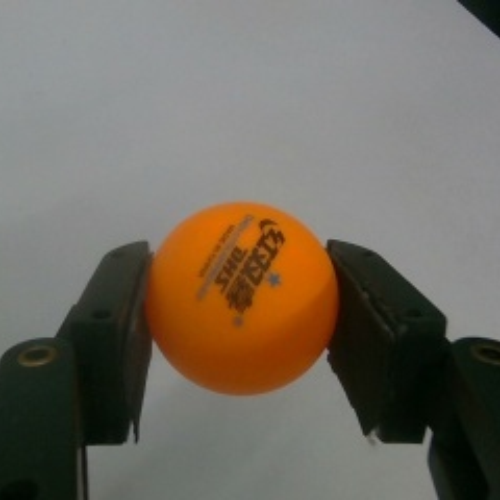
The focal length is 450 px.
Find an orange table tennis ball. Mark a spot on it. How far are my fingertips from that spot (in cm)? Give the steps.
Where the fingertips would meet: at (232, 280), depth ≈ 11.4 cm
Orange table tennis ball: at (240, 298), depth ≈ 7.9 cm
Forward = object depth - fingertip depth = 7.9 - 11.4 = -3.5 cm
Right of the fingertips ≈ -0.1 cm
Down from the fingertips ≈ 0.1 cm
Total distance = √(forward² + right² + down²) = √((-3.5)² + (-0.1)² + 0.1²) = 3.5 cm
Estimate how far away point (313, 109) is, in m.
0.305
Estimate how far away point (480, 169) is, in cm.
32.5
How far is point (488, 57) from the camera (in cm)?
41.4
